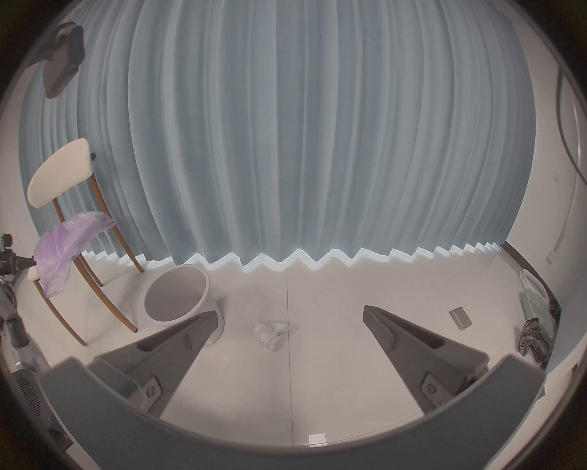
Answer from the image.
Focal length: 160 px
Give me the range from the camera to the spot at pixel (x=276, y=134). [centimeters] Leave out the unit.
46.9

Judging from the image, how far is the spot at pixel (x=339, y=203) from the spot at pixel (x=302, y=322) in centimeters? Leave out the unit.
50.3

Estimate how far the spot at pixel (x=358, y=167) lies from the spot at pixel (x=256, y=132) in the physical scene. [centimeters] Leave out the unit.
41.2

